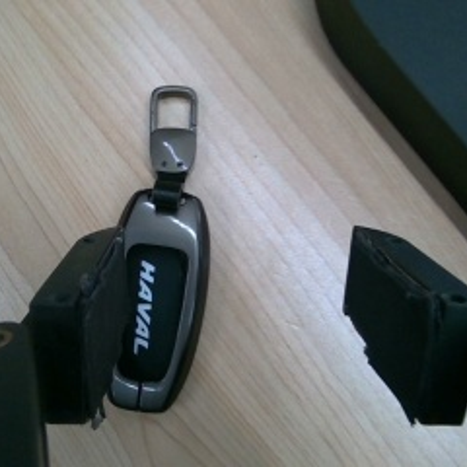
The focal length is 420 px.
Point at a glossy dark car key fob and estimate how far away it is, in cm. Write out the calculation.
Location: (164, 222)
Opposite edges: (153, 412), (175, 87)
Span in the image = √((175 − 153)² + (412 − 87)²) = 326 px
Actual span ≈ 14.1 cm
Depth = focal length × actual span / span in the image = 420 × 14.1 / 326 = 18.2 cm
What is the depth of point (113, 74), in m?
0.200
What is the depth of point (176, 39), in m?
0.202
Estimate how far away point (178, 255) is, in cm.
16.7
